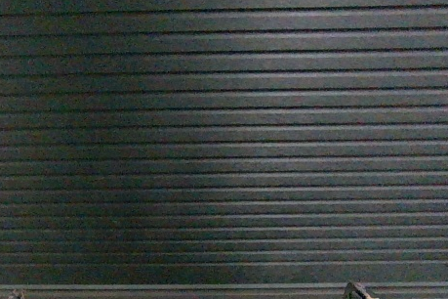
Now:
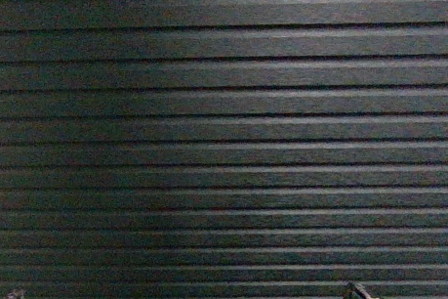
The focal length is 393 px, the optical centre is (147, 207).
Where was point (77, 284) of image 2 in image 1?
[99, 217]
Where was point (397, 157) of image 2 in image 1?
[329, 116]
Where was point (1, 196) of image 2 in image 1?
[46, 146]
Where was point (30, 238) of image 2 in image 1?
[66, 179]
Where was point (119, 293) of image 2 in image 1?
[130, 224]
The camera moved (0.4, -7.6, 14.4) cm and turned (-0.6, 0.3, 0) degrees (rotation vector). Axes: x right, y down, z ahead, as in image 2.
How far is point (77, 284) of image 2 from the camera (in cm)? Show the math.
In image 1: (99, 217)
Lens distortion: small
Corrected for the turn = (99, 217) rotated by (0.6, -0.3, 0) degrees = (97, 213)
Parallax in y = 213 - 284 = -71 px
Pixels from centre = 213 - 207 = 6 px
Depth = (focal length * move down - pixels from centre * move ahead) / parallax = (393 * (-7.6) - 6 * 14.4) / (-71) = (-2986.8 - 86.4) / (-71) = -3073.2 / (-71) = 43.3 cm
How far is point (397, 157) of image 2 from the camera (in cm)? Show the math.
In image 1: (329, 116)
Lens distortion: small
Corrected for the turn = (329, 116) rotated by (0.6, -0.3, 0) degrees = (327, 112)
Parallax in x = 327 - 397 = -70 px
Pixels from centre = 327 - 147 = 180 px
Depth = (focal length * move right - pixels from centre * move ahead) / parallax = (393 * 0.4 - 180 * 14.4) / (-70) = (157.2 - 2592) / (-70) = -2434.8 / (-70) = 34.8 cm
